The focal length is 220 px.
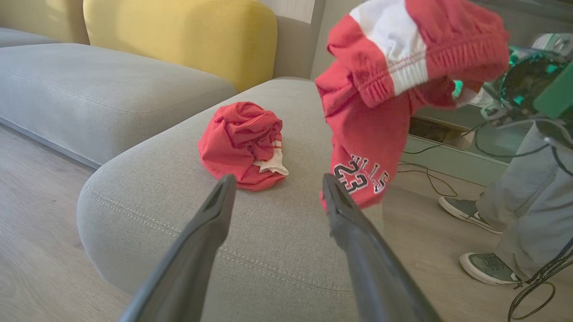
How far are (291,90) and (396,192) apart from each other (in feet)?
2.330

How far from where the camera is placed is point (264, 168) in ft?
1.205

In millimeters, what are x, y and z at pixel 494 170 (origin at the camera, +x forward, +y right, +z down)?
(1203, 1193, 91)

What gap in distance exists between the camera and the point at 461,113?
1197mm

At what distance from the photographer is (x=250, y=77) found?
1.077 m

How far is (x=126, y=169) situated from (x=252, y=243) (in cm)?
27.3

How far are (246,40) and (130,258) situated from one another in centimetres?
94.1

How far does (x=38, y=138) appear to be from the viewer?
2.790 ft

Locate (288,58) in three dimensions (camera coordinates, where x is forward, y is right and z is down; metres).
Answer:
(1.223, 0.022, -0.537)

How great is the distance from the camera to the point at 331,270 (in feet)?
0.966

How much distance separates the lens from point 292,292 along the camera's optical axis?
11.14 inches

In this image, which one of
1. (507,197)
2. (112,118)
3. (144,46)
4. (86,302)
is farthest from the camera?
(144,46)

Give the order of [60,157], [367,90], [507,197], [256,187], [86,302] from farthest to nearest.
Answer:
[60,157] → [507,197] → [86,302] → [256,187] → [367,90]

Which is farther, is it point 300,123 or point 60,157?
point 60,157

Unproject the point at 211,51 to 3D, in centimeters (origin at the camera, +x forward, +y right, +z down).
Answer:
(103.6, -34.6, -49.1)

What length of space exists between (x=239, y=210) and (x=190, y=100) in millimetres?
584

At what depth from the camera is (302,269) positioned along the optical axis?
0.960ft

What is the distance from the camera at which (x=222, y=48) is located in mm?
1016

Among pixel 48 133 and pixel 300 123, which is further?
pixel 48 133

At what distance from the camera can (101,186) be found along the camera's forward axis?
37.0cm

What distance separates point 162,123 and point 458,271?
110.1 centimetres

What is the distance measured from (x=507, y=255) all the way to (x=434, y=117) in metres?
0.782

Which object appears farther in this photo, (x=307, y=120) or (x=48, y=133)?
(x=48, y=133)
